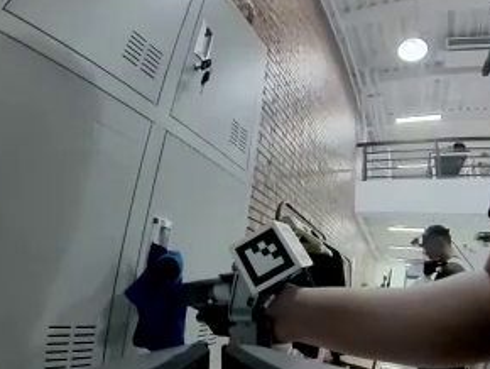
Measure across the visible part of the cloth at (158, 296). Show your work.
Actual size ≈ 7.4 cm
Edge pixels: (129, 299), (181, 295)
Size in the image = √((181 − 129)² + (299 − 295)²) = 52 px
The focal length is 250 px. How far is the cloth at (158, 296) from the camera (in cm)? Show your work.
Depth = focal length × actual size / size in the image = 250 × 7.4 / 52 = 35.6 cm
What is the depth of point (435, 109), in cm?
391.1
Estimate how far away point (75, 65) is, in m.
0.278
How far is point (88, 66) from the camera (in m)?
0.293
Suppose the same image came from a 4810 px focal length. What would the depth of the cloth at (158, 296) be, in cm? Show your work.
Depth = focal length × actual size / size in the image = 4810 × 7.4 / 52 = 684.5 cm
